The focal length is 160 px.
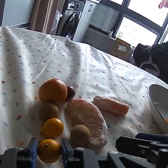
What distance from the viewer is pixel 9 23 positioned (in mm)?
880

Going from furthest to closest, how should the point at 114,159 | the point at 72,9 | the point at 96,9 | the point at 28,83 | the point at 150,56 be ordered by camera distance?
the point at 96,9, the point at 72,9, the point at 150,56, the point at 28,83, the point at 114,159

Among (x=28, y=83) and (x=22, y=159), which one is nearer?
(x=22, y=159)

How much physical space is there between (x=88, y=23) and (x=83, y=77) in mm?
2567

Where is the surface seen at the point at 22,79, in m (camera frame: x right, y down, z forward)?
(-0.100, -0.008, 0.245)

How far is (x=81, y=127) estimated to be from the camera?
191mm

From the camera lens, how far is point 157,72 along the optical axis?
121.8cm

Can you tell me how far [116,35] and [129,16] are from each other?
0.46 meters

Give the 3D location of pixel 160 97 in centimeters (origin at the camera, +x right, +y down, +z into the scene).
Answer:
(21.7, 3.1, 39.7)

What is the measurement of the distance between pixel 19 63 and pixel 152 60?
1192 millimetres

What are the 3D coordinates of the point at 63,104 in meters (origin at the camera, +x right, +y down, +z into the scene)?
(-0.032, 0.032, 0.245)

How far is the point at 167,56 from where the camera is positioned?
1.18m

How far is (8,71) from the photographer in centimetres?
25.9

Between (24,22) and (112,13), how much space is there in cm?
207.8

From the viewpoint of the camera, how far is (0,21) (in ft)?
2.62

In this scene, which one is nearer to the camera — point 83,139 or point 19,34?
point 83,139

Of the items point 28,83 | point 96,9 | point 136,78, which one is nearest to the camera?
point 28,83

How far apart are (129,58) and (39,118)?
8.458 feet

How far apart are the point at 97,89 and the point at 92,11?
2490 millimetres

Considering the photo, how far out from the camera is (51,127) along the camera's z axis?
0.585 ft

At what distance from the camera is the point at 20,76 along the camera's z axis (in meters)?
0.25

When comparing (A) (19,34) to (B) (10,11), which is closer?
(A) (19,34)

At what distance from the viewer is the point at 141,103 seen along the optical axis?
1.180 ft
